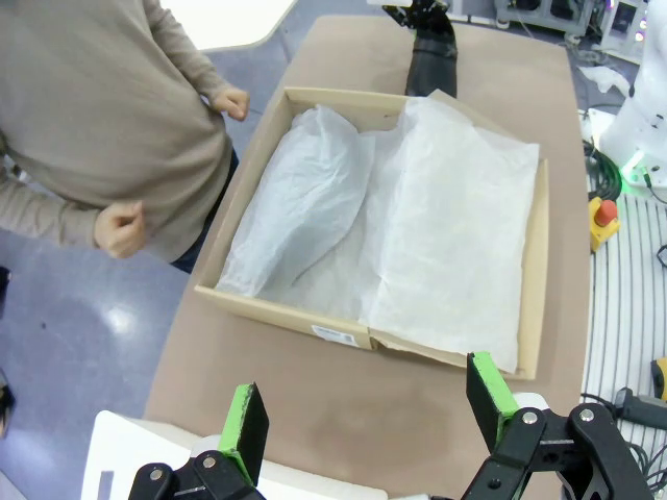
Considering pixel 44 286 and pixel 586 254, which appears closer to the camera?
pixel 586 254

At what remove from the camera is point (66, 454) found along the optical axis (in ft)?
4.75

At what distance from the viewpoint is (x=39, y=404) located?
61.77 inches

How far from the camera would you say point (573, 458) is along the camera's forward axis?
0.08m

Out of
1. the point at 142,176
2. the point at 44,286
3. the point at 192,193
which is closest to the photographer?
the point at 142,176

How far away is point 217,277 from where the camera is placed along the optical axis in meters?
0.46

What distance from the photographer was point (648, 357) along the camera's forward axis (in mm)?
518

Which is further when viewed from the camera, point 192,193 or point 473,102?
point 192,193

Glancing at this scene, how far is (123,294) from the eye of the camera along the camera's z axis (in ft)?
5.63

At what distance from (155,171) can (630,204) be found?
947 mm

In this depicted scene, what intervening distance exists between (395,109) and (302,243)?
23.8 centimetres

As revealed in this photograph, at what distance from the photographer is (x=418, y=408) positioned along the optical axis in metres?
0.45

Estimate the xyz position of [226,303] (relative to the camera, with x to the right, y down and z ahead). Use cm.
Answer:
(-12.9, 5.7, 44.2)

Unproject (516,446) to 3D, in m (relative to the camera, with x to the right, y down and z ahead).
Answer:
(0.045, 0.047, 0.078)

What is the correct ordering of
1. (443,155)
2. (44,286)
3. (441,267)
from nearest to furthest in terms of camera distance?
(441,267), (443,155), (44,286)

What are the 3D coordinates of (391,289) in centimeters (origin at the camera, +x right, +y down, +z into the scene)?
(6.0, 3.4, 39.0)

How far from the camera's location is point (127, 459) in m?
0.38

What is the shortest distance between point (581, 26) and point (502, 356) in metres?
2.38

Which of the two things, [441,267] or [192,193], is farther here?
[192,193]

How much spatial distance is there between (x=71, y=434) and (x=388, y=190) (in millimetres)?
2042

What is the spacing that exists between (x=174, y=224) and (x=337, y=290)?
378mm

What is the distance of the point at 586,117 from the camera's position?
28.32 inches

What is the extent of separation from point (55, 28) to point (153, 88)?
0.21m
